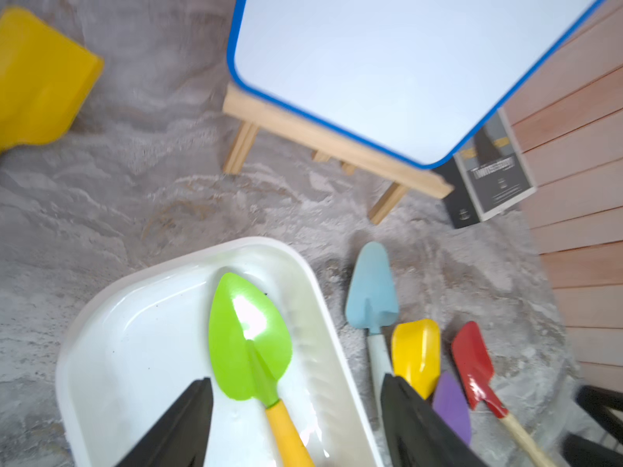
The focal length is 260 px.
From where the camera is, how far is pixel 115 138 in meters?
0.216

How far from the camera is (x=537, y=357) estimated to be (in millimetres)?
432

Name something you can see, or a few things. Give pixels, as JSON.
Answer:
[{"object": "box", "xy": [189, 253]}]

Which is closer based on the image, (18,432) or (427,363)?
(18,432)

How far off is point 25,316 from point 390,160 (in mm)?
296

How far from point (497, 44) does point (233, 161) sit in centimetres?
21.2

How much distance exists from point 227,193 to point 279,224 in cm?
5.9

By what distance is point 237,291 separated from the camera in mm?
218

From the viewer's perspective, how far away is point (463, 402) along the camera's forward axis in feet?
1.062

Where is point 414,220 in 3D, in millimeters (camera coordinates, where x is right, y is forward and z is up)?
(138, 365, 16)

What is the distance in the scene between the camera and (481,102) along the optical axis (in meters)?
0.215

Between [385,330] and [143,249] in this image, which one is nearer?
[143,249]

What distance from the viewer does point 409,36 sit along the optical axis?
0.176 metres

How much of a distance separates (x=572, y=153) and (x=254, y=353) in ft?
1.964

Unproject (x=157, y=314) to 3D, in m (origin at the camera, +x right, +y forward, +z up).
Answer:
(-0.124, 0.202, -0.061)

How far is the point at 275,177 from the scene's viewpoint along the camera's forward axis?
0.280 metres

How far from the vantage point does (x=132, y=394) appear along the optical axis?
0.184 metres

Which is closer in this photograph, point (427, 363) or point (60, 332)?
point (60, 332)
